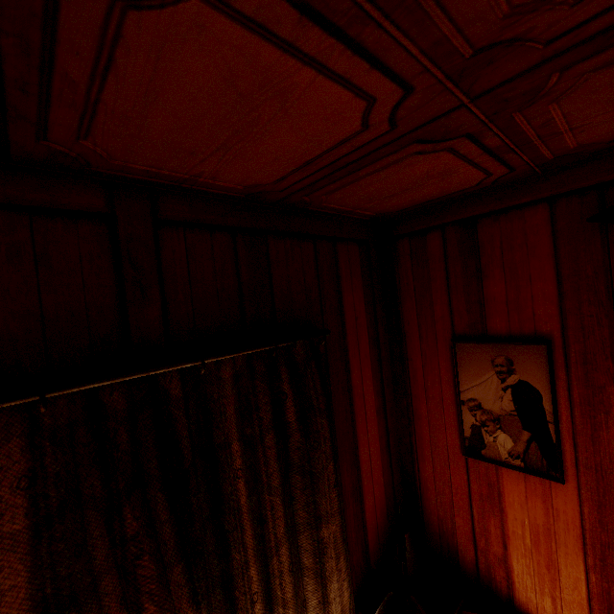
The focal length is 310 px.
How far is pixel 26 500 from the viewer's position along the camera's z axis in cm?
72

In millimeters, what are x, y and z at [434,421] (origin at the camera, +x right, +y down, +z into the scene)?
(734, 662, 1771)

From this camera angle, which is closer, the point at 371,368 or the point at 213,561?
the point at 213,561

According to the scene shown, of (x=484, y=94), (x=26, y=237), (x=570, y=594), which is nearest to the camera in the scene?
(x=484, y=94)

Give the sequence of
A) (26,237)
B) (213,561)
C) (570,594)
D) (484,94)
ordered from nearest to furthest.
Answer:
(484,94)
(26,237)
(213,561)
(570,594)

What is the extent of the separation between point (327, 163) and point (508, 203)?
0.95 metres

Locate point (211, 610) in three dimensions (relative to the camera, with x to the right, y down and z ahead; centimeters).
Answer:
(-31, 100, 101)

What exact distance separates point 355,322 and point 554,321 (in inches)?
35.4

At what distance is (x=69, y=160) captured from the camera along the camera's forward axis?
0.82m

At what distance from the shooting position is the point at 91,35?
1.56 ft

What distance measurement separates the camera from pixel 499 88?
2.33 ft

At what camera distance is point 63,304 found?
2.85 feet

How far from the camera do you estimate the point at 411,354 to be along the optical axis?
1841 millimetres

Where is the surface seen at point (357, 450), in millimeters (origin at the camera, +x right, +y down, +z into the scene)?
(276, 786, 1682)

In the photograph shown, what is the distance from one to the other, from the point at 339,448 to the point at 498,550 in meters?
0.97

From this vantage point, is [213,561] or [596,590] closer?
[213,561]

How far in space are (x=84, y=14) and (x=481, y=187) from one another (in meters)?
1.50

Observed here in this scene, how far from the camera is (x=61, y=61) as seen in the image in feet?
1.69

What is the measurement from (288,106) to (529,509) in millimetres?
1952

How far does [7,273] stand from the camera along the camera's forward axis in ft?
2.61

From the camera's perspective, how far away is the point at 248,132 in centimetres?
78

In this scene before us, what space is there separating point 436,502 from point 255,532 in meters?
1.20

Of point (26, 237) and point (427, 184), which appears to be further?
point (427, 184)
